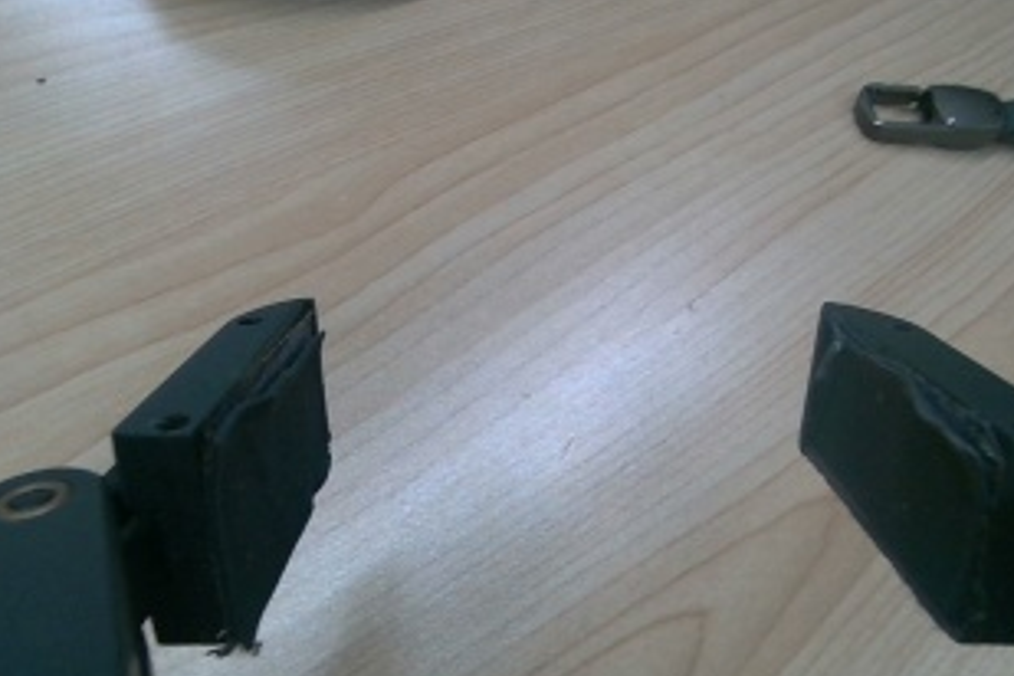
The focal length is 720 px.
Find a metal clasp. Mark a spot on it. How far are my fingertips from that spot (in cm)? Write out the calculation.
Where the fingertips would meet: pixel (553, 327), depth ≈ 10.8 cm
Metal clasp: pixel (959, 113), depth ≈ 21.2 cm
Forward = object depth − fingertip depth = 21.2 − 10.8 = 10.4 cm
Right of the fingertips ≈ 12.7 cm
Down from the fingertips ≈ -6.9 cm
Distance = √(forward² + right² + down²) = √(10.4² + 12.7² + (-6.9)²) = 17.8 cm
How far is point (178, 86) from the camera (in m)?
0.199
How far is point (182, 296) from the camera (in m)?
0.162
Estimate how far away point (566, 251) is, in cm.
17.9
